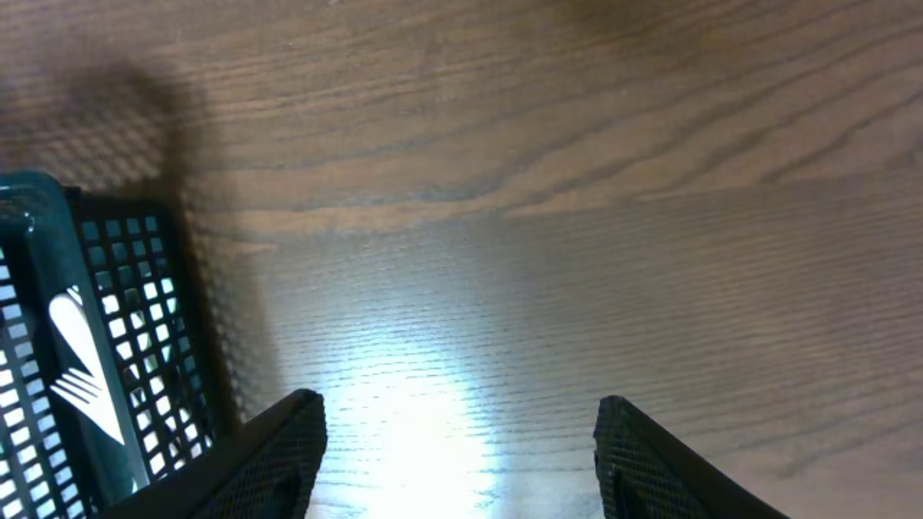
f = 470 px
Compared with the fingertips, the black basket at (x=110, y=265) sits off to the side by seven inches left.
The black basket at (x=110, y=265) has a depth from the camera of nine inches.
